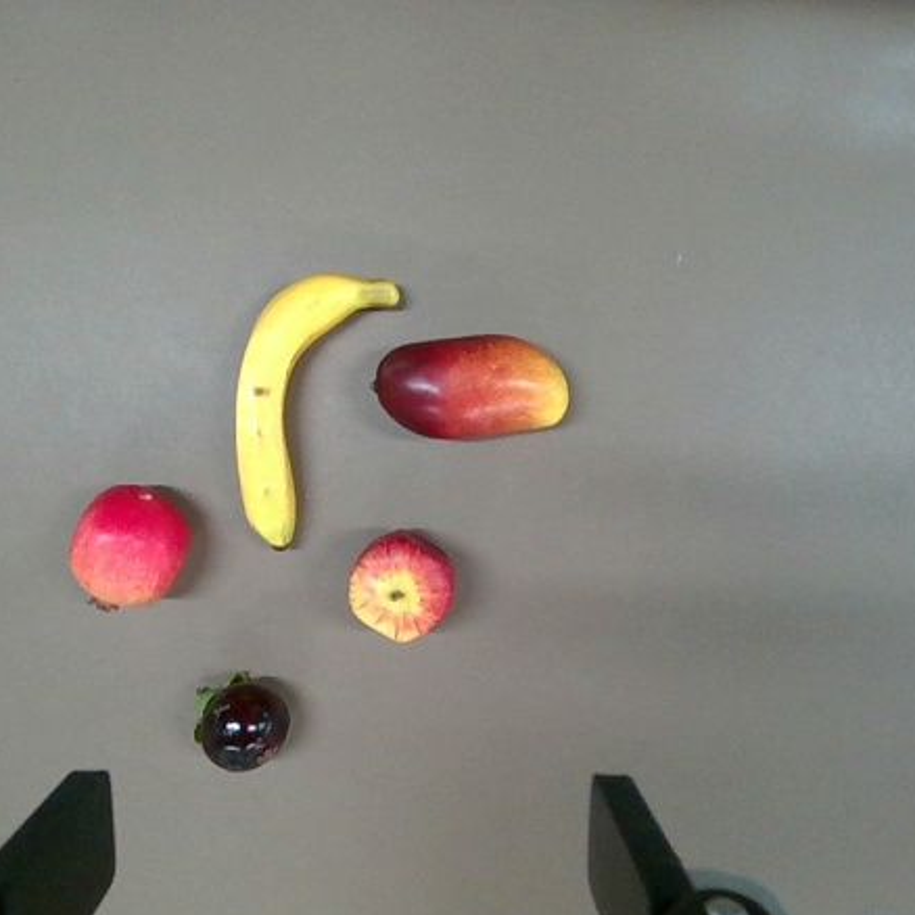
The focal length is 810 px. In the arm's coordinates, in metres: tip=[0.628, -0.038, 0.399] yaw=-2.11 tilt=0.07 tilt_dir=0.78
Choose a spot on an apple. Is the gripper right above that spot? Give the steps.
Apple: at (402, 583)
Spot straight below the gripper: (424, 571)
Gap right in the image ≈ -0.014 m
Gap up in the image ≈ -0.007 m
Image right, in the arm's axes = (cos(yaw), sin(yaw)) = (cos(-2.11), sin(-2.11)) = (-0.513, -0.858)
Image up, in the arm's axes = (-sin(yaw), cos(yaw)) = (0.858, -0.513)
Move = gap right * image right + gap up * image up = -0.014 * (-0.513, -0.858) + (-0.007) * (0.858, -0.513) = (0.001, 0.016) m
Goal = tip + move = (0.628, -0.038) + (0.001, 0.016) = (0.629, -0.022) m
Distance to move = sqrt(0.001^2 + 0.016^2) = 0.016 m
Lined up (within 0.02 m)? 0.016 < 0.02, so yes
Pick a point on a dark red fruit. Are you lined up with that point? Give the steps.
Dark red fruit: at (243, 719)
Spot straight below the gripper: (424, 571)
Gap right in the image ≈ -0.123 m
Gap up in the image ≈ -0.102 m
Image right, in the arm's axes = (cos(yaw), sin(yaw)) = (cos(-2.11), sin(-2.11)) = (-0.513, -0.858)
Image up, in the arm's axes = (-sin(yaw), cos(yaw)) = (0.858, -0.513)
Move = gap right * image right + gap up * image up = -0.123 * (-0.513, -0.858) + (-0.102) * (0.858, -0.513) = (-0.024, 0.158) m
Goal = tip + move = (0.628, -0.038) + (-0.024, 0.158) = (0.604, 0.120) m
Distance to move = sqrt((-0.024)^2 + 0.158^2) = 0.160 m
Lined up (within 0.02 m)? 0.160 >= 0.02, so no
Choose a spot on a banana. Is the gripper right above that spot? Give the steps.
Banana: at (314, 303)
Spot straight below the gripper: (424, 571)
Gap right in the image ≈ -0.069 m
Gap up in the image ≈ 0.171 m
Image right, in the arm's axes = (cos(yaw), sin(yaw)) = (cos(-2.11), sin(-2.11)) = (-0.513, -0.858)
Image up, in the arm's axes = (-sin(yaw), cos(yaw)) = (0.858, -0.513)
Move = gap right * image right + gap up * image up = -0.069 * (-0.513, -0.858) + 0.171 * (0.858, -0.513) = (0.182, -0.029) m
Goal = tip + move = (0.628, -0.038) + (0.182, -0.029) = (0.810, -0.067) m
Distance to move = sqrt(0.182^2 + (-0.029)^2) = 0.184 m
Lined up (within 0.02 m)? 0.184 >= 0.02, so no
